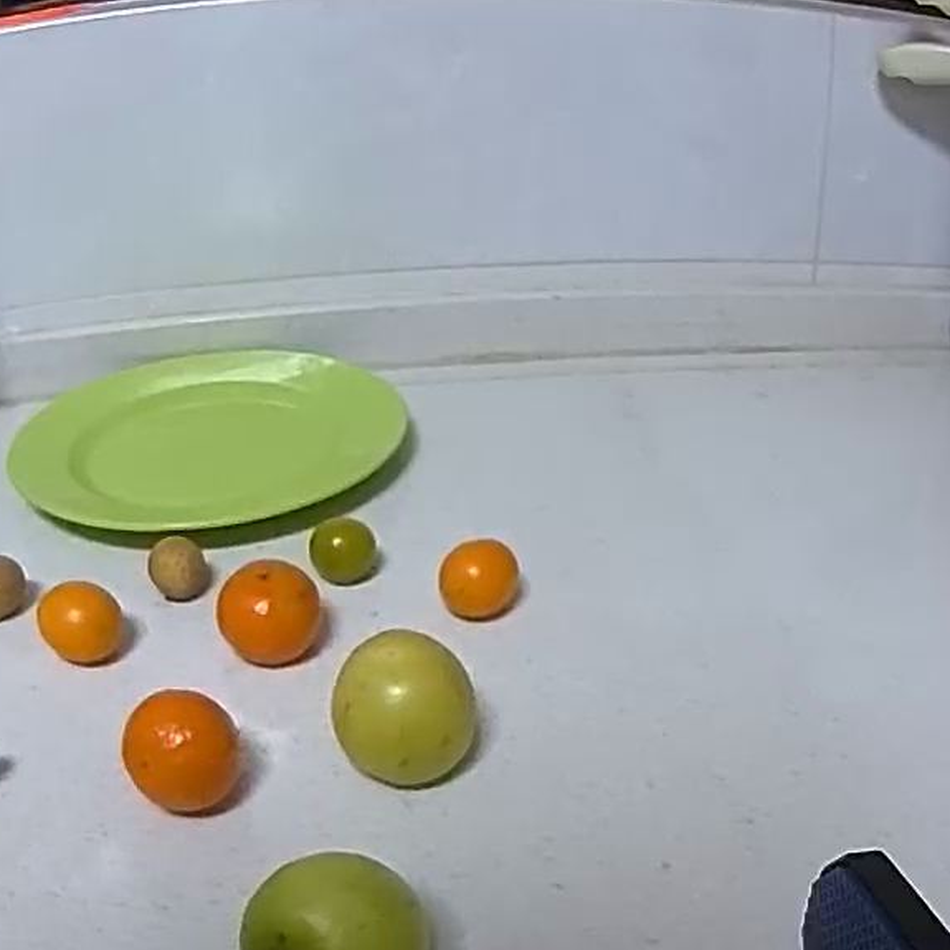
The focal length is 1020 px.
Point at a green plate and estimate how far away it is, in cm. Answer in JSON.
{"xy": [238, 435], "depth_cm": 57.7}
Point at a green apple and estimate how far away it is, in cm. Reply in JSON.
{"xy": [331, 927], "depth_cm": 24.2}
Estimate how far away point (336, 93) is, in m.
0.584
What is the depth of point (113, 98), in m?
0.570
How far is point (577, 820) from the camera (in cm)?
32.5
